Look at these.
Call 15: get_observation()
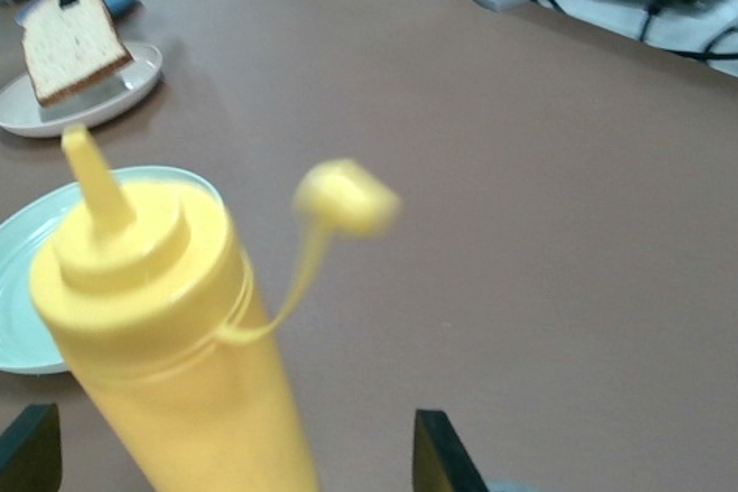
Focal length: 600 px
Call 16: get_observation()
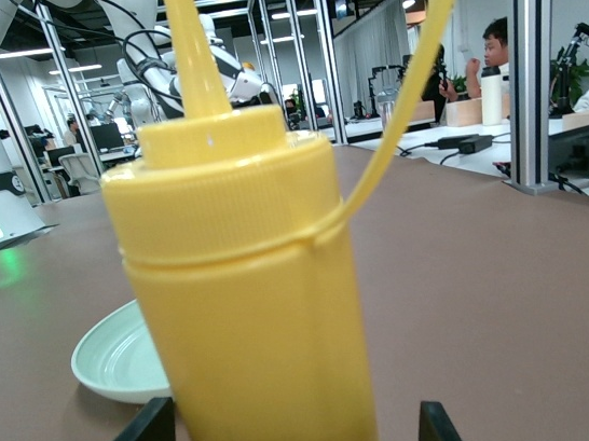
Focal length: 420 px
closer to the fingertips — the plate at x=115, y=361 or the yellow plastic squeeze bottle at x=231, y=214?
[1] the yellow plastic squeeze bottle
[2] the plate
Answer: 1
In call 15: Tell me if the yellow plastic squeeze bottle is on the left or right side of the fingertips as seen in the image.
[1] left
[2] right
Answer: 1
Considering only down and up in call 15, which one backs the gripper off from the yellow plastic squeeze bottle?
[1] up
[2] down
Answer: 2
